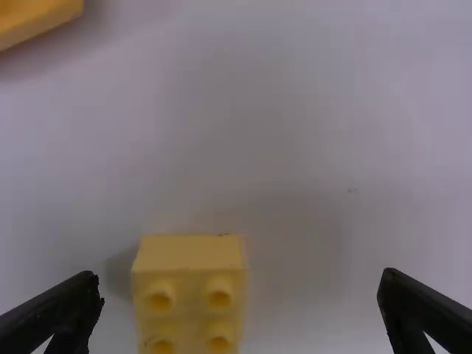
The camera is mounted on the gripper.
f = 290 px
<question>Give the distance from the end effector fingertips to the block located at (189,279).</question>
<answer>Around 2.3 centimeters, I'd say.</answer>
